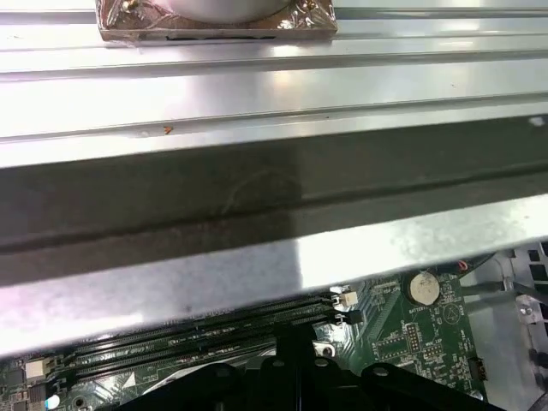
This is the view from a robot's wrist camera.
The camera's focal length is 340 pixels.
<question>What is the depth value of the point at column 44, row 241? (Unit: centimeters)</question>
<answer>Estimated at 3.5 cm.</answer>
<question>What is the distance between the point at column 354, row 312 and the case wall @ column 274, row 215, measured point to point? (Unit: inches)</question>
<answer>6.2 in</answer>
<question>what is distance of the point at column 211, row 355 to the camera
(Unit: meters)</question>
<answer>It's about 0.178 m away.</answer>
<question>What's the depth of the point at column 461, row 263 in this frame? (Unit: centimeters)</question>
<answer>The camera is 19.5 cm from the point at column 461, row 263.</answer>
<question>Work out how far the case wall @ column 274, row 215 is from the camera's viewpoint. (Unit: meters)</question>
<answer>I'd estimate 0.041 m.</answer>
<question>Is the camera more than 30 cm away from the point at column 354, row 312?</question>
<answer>No.</answer>
